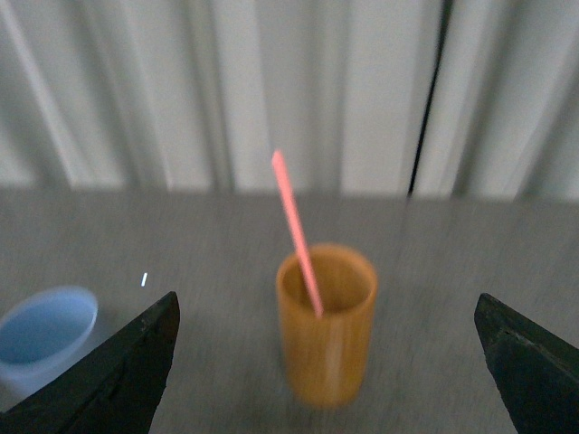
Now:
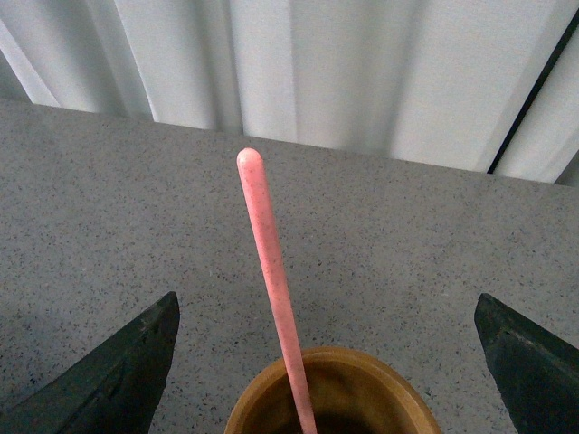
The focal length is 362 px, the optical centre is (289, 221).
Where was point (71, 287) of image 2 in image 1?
[134, 286]
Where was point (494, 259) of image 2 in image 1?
[414, 241]
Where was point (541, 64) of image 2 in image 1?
[421, 122]
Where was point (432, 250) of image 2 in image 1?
[374, 240]
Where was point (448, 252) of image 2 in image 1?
[384, 240]
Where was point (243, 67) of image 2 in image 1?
[235, 137]
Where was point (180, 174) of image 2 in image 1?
[195, 213]
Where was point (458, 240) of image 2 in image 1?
[390, 233]
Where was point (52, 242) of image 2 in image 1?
[112, 262]
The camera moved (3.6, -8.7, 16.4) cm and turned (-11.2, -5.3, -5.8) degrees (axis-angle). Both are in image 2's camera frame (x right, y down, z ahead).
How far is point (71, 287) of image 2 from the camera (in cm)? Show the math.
Match in image 1: (134, 286)
Lens distortion: small
Without the rotation = (134, 286) rotated by (11.2, 5.3, 5.8) degrees = (172, 200)
Shift in x = 172 - 71 = 101 px
Pixels from centre = 172 - 289 = -117 px
Depth = (focal length * move right - pixels from centre * move ahead) / shift = (362 * 3.6 - (-117) * 16.4) / 101 = (1303.2 - (-1918.8)) / 101 = 3222 / 101 = 31.9 cm
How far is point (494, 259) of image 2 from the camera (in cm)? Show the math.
Match in image 1: (414, 241)
Lens distortion: small
Without the rotation = (414, 241) rotated by (11.2, 5.3, 5.8) degrees = (454, 184)
Shift in y = 184 - 259 = -75 px
Pixels from centre = 184 - 221 = -37 px
Depth = (focal length * move down - pixels from centre * move ahead) / shift = (362 * (-8.7) - (-37) * 16.4) / (-75) = (-3149.4 - (-606.8)) / (-75) = -2542.6 / (-75) = 33.9 cm
